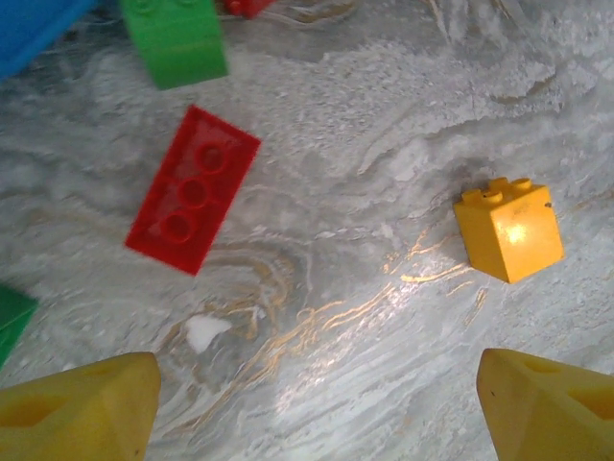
Ignore everything else; how wide is the red lego near column 207, row 160? Roughly is fine. Tell me briefly. -> Width-wise, the red lego near column 207, row 160 comes in at 3 centimetres.
Need depth of the green lego near column 176, row 34 from the camera. Roughly is fine. Tell me briefly. -> The green lego near column 176, row 34 sits 14 centimetres from the camera.
What's the overall length of the red lego near column 207, row 160? Roughly is fine. Tell me briefly. -> Physically, the red lego near column 207, row 160 is about 6 centimetres in length.
